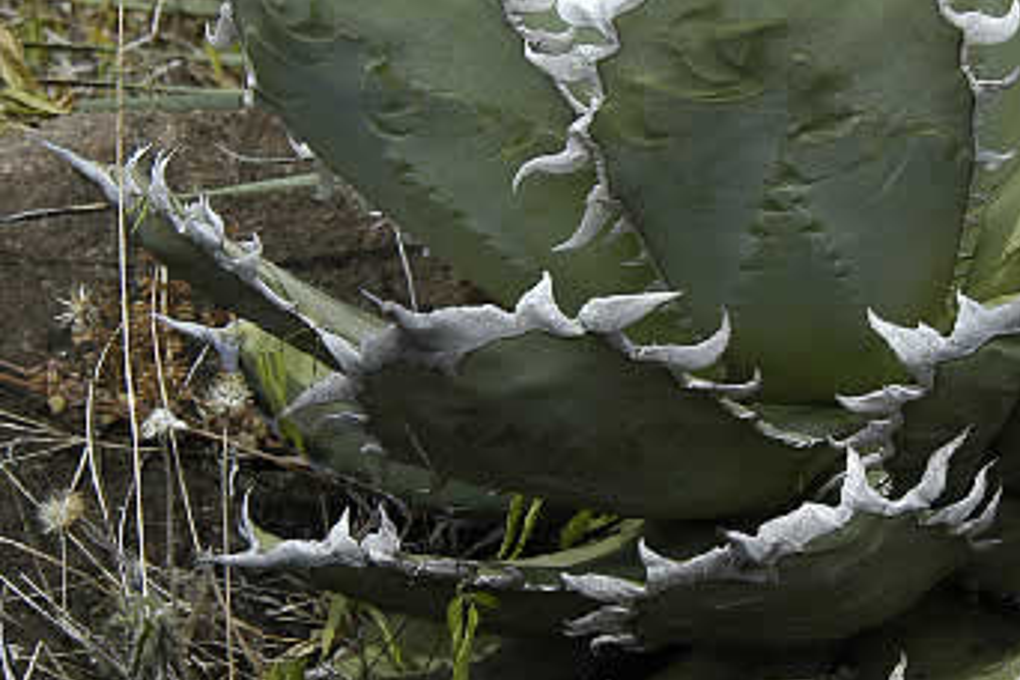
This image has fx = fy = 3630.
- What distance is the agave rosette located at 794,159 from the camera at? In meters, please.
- 1.241 m
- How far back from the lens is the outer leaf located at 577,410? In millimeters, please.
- 1245 mm
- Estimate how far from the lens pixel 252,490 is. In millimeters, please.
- 1556 mm
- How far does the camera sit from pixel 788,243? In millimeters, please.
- 1260 mm
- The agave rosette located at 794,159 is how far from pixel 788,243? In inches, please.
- 1.4 in
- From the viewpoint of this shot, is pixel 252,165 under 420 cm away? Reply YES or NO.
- YES
